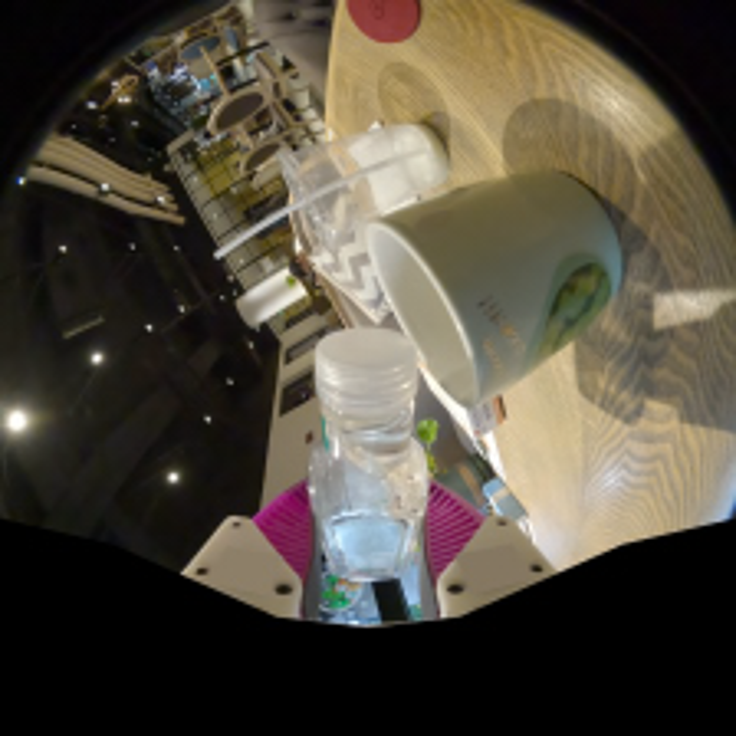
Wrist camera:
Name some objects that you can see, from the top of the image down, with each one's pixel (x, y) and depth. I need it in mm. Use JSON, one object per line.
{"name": "clear plastic cup", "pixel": [346, 182], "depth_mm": 151}
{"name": "white cup", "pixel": [487, 280], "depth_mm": 72}
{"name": "green plant", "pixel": [428, 428], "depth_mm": 570}

